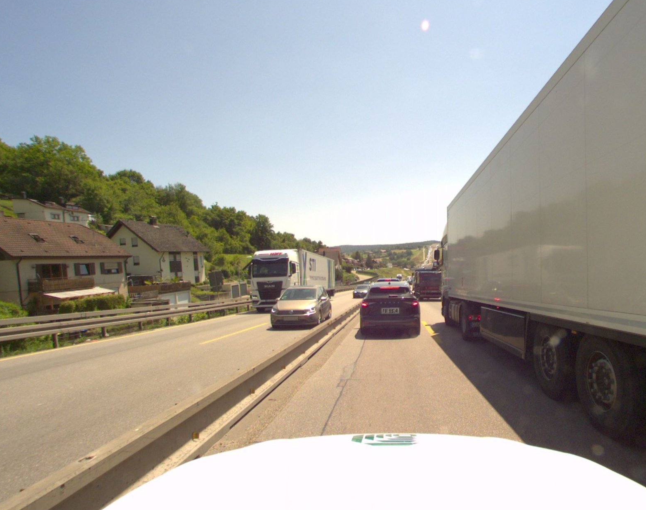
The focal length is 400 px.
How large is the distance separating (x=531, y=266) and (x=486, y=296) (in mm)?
2583

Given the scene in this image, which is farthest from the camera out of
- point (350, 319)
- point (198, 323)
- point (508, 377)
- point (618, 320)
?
point (198, 323)

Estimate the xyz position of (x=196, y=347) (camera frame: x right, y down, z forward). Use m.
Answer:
(-3.22, 2.41, 10.89)

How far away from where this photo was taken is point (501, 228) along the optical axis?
6.57 meters

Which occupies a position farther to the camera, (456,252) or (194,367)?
(456,252)

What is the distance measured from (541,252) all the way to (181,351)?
338 inches

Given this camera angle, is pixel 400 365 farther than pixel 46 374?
No

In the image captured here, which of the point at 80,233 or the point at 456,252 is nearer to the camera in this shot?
the point at 456,252

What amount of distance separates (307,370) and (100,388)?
3.16 metres

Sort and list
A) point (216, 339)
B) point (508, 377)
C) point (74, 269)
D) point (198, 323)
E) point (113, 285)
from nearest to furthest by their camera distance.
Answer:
point (508, 377), point (216, 339), point (198, 323), point (74, 269), point (113, 285)

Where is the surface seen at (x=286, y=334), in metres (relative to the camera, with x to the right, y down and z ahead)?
(-1.04, 2.51, 12.76)

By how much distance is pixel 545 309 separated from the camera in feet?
15.5

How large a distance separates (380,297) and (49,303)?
122 ft

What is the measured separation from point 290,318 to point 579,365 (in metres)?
12.1

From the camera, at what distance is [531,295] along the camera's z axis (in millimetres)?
5134

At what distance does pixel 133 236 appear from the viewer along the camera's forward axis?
65172 mm

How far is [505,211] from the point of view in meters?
6.40

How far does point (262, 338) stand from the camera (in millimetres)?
12179

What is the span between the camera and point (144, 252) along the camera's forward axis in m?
64.7

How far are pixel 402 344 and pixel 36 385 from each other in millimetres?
7142

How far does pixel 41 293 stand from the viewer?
37.7 meters

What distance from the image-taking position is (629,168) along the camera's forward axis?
9.88 feet

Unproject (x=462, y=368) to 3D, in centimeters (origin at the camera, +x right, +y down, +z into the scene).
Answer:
(247, 198, 664)
